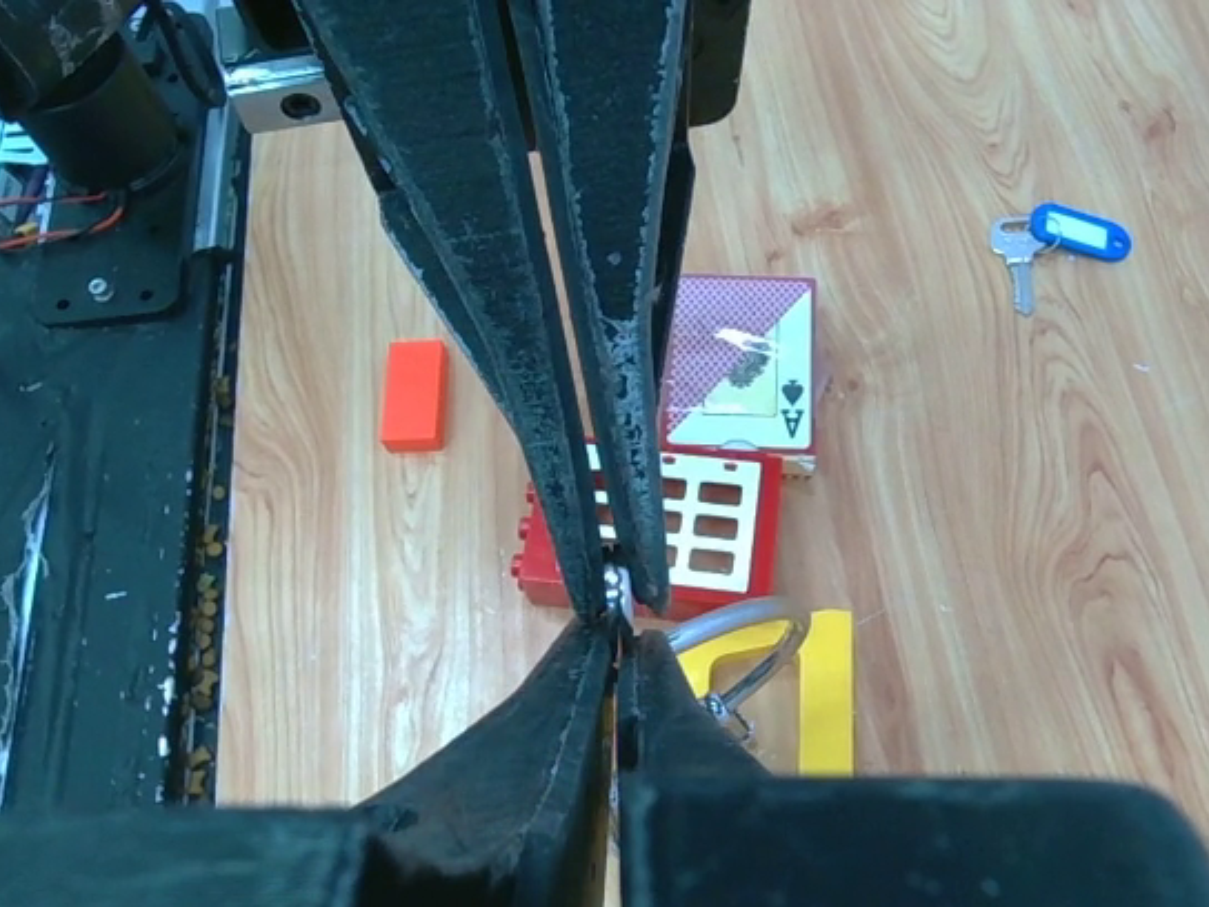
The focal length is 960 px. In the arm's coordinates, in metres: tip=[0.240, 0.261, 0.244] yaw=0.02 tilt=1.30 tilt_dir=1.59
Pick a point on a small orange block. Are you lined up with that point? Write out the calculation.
Small orange block: at (414, 361)
Where the gripper would land if lowered straight down: (619, 643)
Offset right in the picture: about -0.103 m
Offset up in the picture: about 0.198 m
Picture right, in the arm's axes = (cos(yaw), sin(yaw)) = (cos(0.02), sin(0.02)) = (1.000, 0.020)
Picture up, in the arm's axes = (-sin(yaw), cos(yaw)) = (-0.020, 1.000)
Move = offset right * picture right + offset up * picture up = -0.103 * (1.000, 0.020) + 0.198 * (-0.020, 1.000) = (-0.107, 0.196) m
Target = tip + move = (0.240, 0.261) + (-0.107, 0.196) = (0.133, 0.457) m
Length of the move = sqrt((-0.107)^2 + 0.196^2) = 0.223 m
Lined up (within 0.02 m)? 0.223 >= 0.02, so no
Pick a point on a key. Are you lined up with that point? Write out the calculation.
Key: at (1016, 245)
Where the gripper would land if lowered straight down: (619, 643)
Offset right in the picture: about 0.176 m
Offset up in the picture: about 0.261 m
Picture right, in the arm's axes = (cos(yaw), sin(yaw)) = (cos(0.02), sin(0.02)) = (1.000, 0.020)
Picture up, in the arm's axes = (-sin(yaw), cos(yaw)) = (-0.020, 1.000)
Move = offset right * picture right + offset up * picture up = 0.176 * (1.000, 0.020) + 0.261 * (-0.020, 1.000) = (0.171, 0.265) m
Target = tip + move = (0.240, 0.261) + (0.171, 0.265) = (0.411, 0.526) m
Length of the move = sqrt(0.171^2 + 0.265^2) = 0.315 m
Lined up (within 0.02 m)? 0.315 >= 0.02, so no
